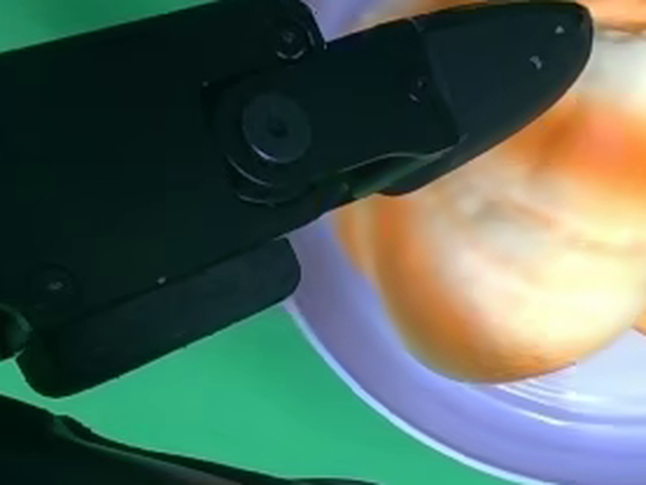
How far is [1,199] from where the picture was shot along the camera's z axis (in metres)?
0.075

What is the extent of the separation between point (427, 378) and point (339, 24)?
11.0 cm

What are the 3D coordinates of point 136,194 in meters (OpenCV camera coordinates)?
(-0.015, -0.004, 0.081)

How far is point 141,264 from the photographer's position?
3.17 inches

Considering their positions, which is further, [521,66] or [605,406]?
[605,406]

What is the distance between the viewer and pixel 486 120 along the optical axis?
99 mm

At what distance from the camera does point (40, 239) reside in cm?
7.7

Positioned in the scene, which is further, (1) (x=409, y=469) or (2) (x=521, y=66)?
(1) (x=409, y=469)

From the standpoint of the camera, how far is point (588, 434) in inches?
10.56

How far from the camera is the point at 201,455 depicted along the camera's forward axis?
0.318 metres

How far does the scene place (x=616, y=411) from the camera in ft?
0.869

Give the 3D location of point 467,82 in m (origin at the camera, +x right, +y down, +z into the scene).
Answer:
(0.016, -0.017, 0.098)

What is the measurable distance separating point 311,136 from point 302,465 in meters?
0.236

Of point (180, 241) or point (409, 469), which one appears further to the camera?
point (409, 469)

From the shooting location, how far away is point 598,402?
265 millimetres

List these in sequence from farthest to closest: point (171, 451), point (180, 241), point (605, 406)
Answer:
1. point (171, 451)
2. point (605, 406)
3. point (180, 241)

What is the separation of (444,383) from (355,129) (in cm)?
19.7

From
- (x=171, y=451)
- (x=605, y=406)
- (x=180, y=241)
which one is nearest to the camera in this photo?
(x=180, y=241)

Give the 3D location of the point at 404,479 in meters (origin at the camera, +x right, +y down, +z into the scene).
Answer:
(0.027, 0.079, 0.298)

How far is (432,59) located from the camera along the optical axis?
3.78 inches

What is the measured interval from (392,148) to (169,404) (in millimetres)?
234

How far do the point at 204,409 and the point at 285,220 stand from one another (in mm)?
230
